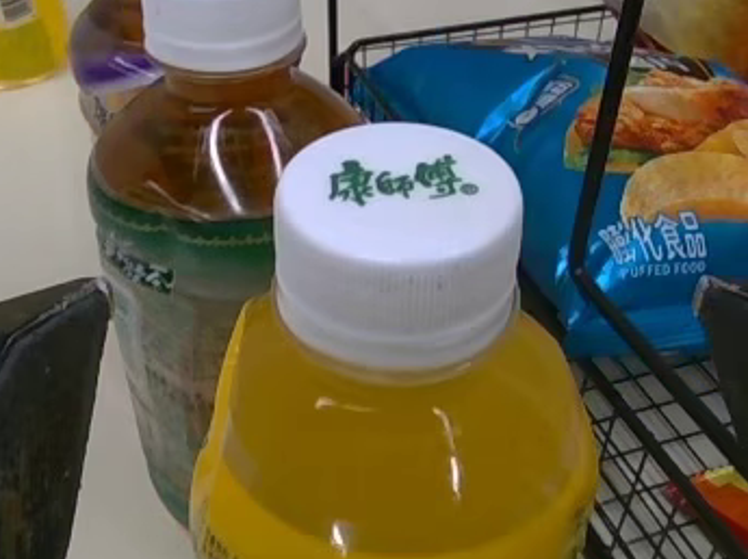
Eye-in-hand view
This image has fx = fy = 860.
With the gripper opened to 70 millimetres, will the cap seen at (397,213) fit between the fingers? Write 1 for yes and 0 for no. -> 1
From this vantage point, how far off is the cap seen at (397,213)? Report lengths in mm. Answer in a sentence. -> The cap seen at (397,213) sits 100 millimetres from the camera.
